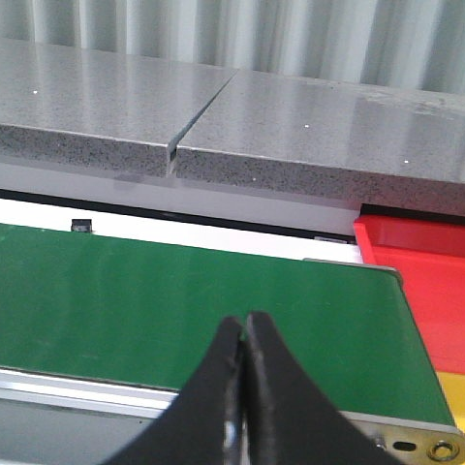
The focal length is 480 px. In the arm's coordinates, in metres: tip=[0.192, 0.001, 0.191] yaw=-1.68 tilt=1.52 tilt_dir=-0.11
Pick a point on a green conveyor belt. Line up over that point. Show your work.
Green conveyor belt: at (72, 304)
Going straight down, the gripper lands: below the picture
Error right in the picture ≈ -0.106 m
Error up in the picture ≈ 0.161 m
Picture right, in the arm's axes = (cos(yaw), sin(yaw)) = (cos(-1.68), sin(-1.68)) = (-0.109, -0.994)
Picture up, in the arm's axes = (-sin(yaw), cos(yaw)) = (0.994, -0.109)
Move = error right × picture right + error up × picture up = -0.106 × (-0.109, -0.994) + 0.161 × (0.994, -0.109) = (0.172, 0.088) m
New position = tip + move = (0.192, 0.001) + (0.172, 0.088) = (0.364, 0.089) m
Distance to move = √(0.172² + 0.088²) = 0.193 m
Lined up before moving (within 0.02 m)? 0.193 ≥ 0.02, so no
